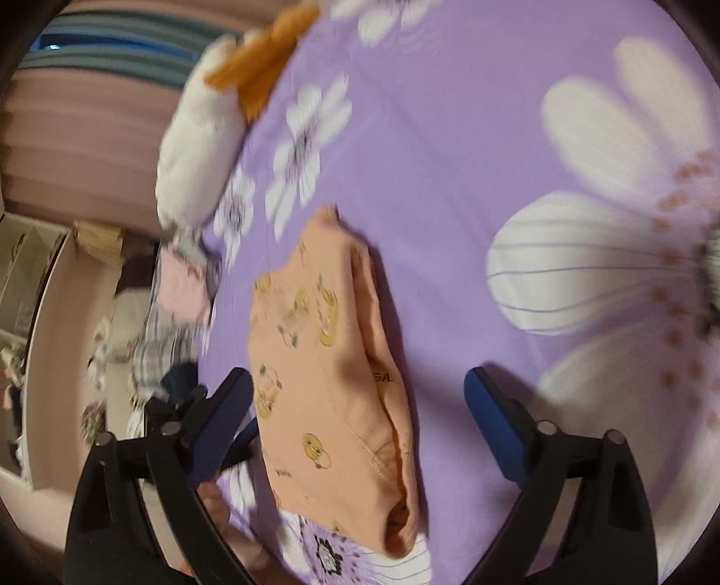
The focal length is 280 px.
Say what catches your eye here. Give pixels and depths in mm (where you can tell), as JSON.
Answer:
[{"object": "white pillow", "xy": [198, 148], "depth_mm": 435}, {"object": "folded peach garment", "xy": [332, 383], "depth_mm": 153}, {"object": "purple bedsheet", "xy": [450, 158], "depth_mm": 147}, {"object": "orange cloth", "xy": [261, 63]}]

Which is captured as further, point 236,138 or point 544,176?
point 236,138

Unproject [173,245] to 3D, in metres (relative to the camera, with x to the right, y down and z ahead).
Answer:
(-0.553, -0.144, 0.679)

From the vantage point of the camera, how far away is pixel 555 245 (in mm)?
93

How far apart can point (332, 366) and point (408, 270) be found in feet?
0.232

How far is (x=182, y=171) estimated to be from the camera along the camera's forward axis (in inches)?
18.39

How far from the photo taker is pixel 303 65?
332mm

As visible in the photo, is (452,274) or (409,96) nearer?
(452,274)

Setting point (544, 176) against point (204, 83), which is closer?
point (544, 176)

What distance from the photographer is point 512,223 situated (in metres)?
0.111

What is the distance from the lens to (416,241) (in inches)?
6.25

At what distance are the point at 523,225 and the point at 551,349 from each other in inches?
2.21

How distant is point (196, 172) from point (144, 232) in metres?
1.356

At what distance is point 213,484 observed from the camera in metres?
0.235

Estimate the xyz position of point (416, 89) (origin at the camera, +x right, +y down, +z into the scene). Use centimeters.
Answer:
(4.8, -17.1, 18.1)

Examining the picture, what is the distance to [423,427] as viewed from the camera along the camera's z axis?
0.128 metres

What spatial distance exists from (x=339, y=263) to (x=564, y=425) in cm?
14.9

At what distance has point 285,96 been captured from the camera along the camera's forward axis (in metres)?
0.377
